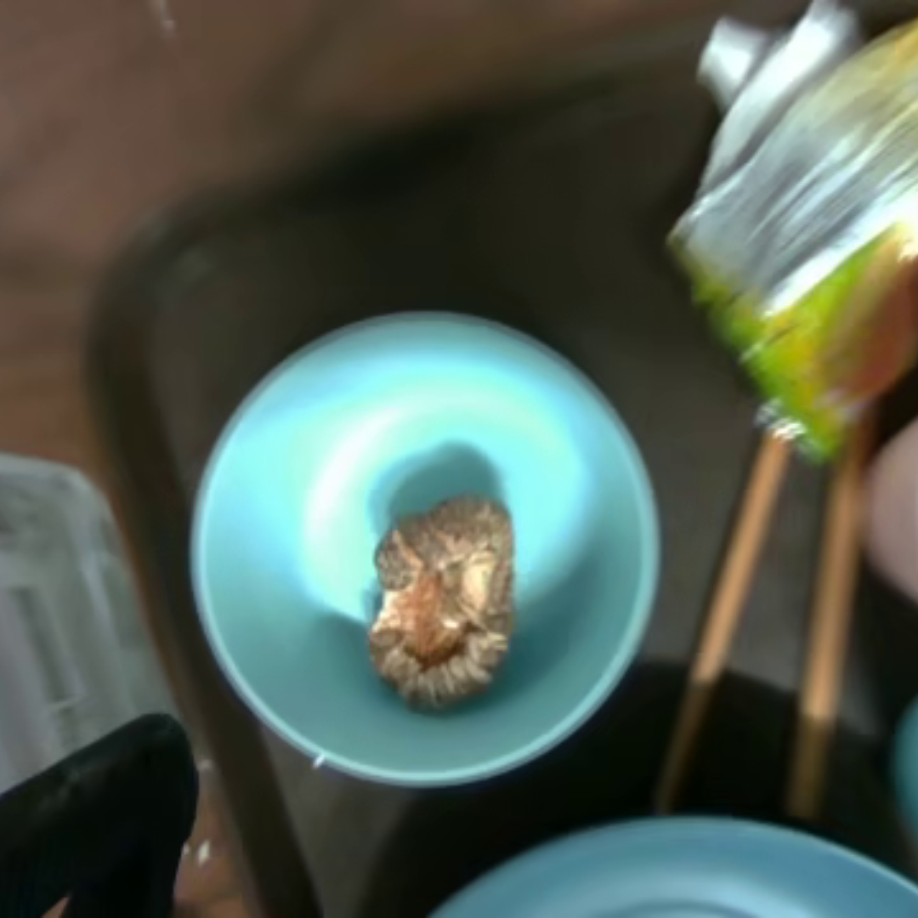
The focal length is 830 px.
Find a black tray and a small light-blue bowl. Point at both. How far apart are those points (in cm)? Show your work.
Black tray: at (498, 215), depth ≈ 27.0 cm
Small light-blue bowl: at (424, 409), depth ≈ 25.5 cm
Gap across the image ≈ 6.8 cm
Depth gap = 27.0 - 25.5 = 1.5 cm
Total distance = √(gap across the image² + depth gap²) = √(6.8² + 1.5²) = 7.0 cm
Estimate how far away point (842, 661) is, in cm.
25.4
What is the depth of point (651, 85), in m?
0.271
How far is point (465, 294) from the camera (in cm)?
26.8
